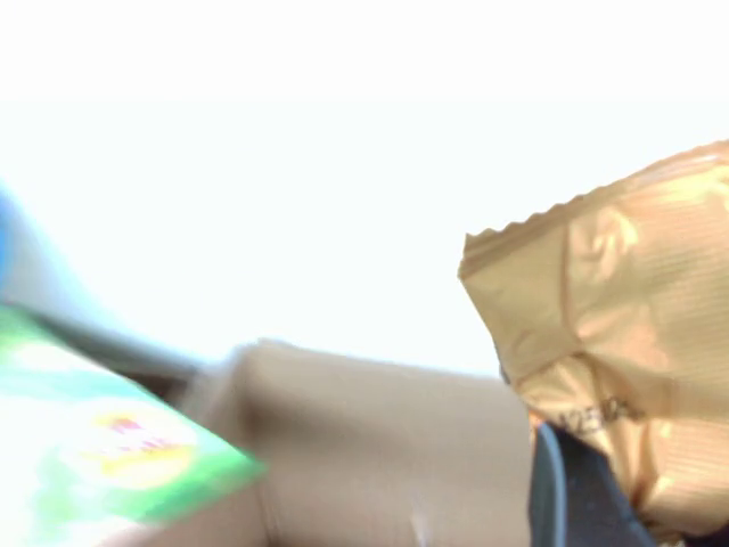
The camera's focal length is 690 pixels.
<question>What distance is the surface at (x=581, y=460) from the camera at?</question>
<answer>Around 9.9 cm.</answer>
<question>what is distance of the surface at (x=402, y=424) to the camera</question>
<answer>Around 33.4 cm.</answer>
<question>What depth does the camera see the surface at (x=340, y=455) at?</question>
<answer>Around 35.3 cm.</answer>
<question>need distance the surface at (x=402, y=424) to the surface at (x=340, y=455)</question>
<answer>Around 4.1 cm.</answer>
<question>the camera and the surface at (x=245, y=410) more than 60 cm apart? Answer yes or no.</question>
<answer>No.</answer>
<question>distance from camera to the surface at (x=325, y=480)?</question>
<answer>Around 36.8 cm.</answer>
